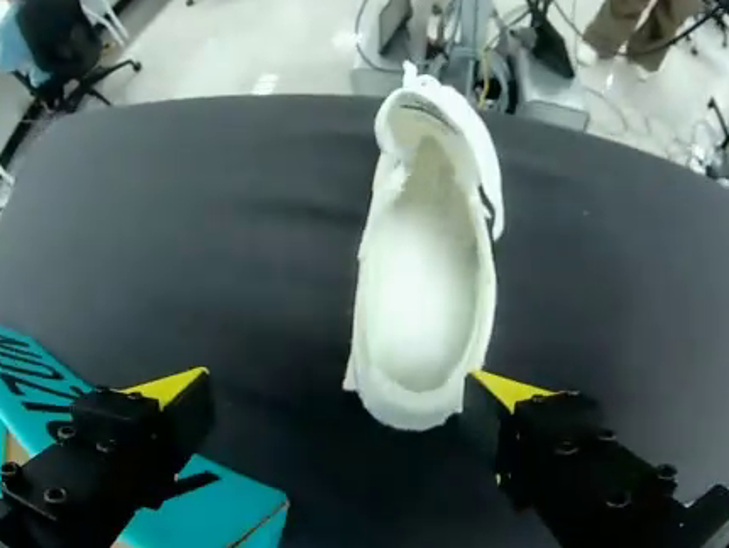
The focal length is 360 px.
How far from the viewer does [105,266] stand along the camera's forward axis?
33.0cm

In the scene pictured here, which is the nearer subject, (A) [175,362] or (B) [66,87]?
(A) [175,362]

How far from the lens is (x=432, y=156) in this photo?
0.19 m

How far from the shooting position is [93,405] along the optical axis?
0.204ft

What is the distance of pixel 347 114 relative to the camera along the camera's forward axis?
358 mm

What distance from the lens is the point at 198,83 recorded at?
4.973ft

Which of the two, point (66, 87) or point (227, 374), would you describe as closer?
point (227, 374)

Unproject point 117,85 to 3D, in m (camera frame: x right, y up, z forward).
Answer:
(-1.570, 1.171, 1.636)

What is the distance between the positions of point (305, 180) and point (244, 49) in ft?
5.77

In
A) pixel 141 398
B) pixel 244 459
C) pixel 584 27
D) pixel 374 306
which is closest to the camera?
pixel 141 398

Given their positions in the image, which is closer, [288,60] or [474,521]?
[474,521]

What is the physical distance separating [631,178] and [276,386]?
41.3cm

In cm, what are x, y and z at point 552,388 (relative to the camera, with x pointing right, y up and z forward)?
(15.2, -9.5, 25.2)

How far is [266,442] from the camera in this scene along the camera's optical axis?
261mm

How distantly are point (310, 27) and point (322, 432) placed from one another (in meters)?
1.97

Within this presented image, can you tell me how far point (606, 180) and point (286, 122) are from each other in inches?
14.00

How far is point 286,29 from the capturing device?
1.59 meters

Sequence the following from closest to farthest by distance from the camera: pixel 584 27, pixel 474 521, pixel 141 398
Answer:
pixel 141 398 → pixel 474 521 → pixel 584 27

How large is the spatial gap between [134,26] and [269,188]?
10.053 ft

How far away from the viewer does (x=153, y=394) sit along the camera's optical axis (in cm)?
7.8

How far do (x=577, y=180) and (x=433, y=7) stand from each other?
1.77 m

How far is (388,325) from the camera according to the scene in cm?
18.5

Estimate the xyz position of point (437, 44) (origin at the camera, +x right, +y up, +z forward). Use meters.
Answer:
(0.278, 0.815, 1.078)
